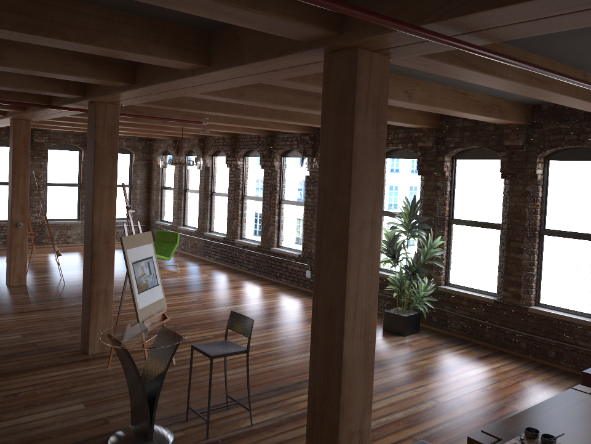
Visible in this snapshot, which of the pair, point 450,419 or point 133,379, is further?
point 450,419

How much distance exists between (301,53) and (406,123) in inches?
189

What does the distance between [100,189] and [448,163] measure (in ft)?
16.6

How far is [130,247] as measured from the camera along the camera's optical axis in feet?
19.8

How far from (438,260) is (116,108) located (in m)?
5.20

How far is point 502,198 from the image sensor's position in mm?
7801

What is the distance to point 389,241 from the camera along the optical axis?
26.7ft

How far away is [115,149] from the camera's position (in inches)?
264

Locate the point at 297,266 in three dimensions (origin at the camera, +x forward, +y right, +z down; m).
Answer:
(11.20, 0.05, 0.90)

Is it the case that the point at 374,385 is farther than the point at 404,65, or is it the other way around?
the point at 374,385

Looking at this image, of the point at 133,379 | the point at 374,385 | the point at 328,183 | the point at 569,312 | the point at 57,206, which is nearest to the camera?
the point at 328,183

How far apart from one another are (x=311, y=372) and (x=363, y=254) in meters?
0.83

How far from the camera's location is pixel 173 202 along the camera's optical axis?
51.1ft

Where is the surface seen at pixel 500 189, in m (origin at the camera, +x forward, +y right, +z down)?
(7.82, 2.96, -0.46)

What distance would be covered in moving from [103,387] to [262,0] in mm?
4647

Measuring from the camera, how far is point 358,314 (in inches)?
130

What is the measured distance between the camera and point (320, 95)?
6.76 m

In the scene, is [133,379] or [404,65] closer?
[404,65]

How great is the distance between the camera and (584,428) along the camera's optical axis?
13.4 feet

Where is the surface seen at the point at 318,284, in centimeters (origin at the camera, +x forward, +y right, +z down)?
(340, 14, 39)

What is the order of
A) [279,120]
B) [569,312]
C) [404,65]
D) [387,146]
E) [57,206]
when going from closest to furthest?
[404,65], [569,312], [279,120], [387,146], [57,206]

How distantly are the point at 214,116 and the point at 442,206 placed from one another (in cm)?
403

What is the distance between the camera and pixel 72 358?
21.8ft
